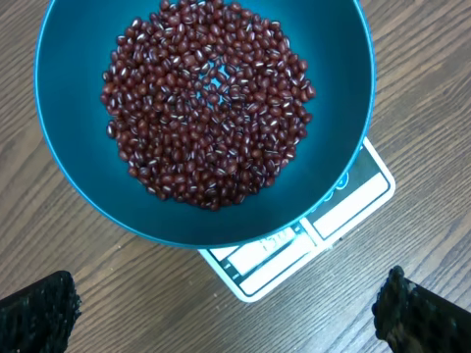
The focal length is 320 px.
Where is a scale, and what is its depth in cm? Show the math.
Position in the image: (254, 266)
Edges: (223, 279), (386, 169)
Span in pixels = √((386 − 223)² + (279 − 169)²) = 197 px
Real span ≈ 15.1 cm
Distance from the camera = focal length × real span ÷ span in pixels = 320 × 15.1 ÷ 197 = 24.5 cm
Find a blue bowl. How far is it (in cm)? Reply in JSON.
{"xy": [324, 25], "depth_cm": 18.1}
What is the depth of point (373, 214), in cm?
26.2
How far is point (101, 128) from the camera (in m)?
0.199
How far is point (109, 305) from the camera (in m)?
0.261
